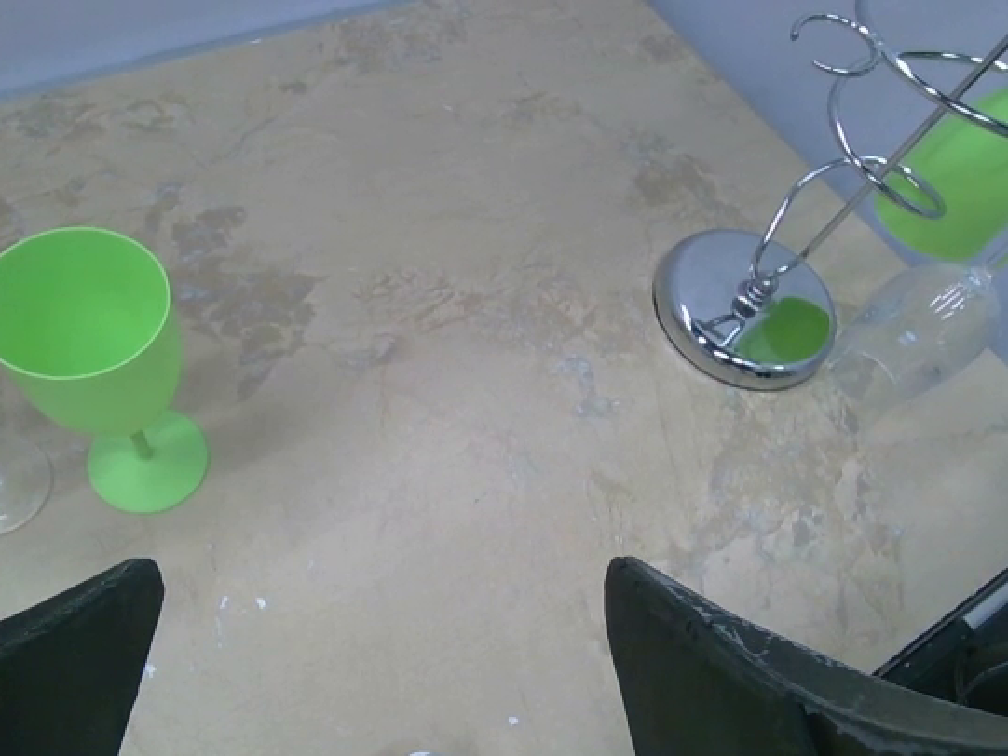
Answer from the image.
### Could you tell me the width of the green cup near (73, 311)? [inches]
Approx. 3.0 in.

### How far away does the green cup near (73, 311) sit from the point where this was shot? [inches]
Approx. 14.3 in.

